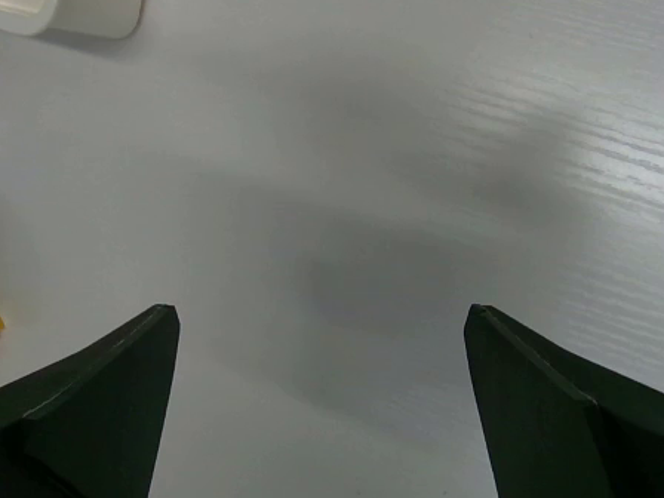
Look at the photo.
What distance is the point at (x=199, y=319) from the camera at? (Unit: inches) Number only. 10.8
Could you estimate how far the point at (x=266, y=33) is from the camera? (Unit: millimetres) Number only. 242
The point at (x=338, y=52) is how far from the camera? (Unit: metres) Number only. 0.234
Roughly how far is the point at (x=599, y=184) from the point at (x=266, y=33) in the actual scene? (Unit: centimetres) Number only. 14.5
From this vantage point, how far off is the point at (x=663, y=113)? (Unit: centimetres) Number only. 20.0
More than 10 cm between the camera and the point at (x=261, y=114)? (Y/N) Y
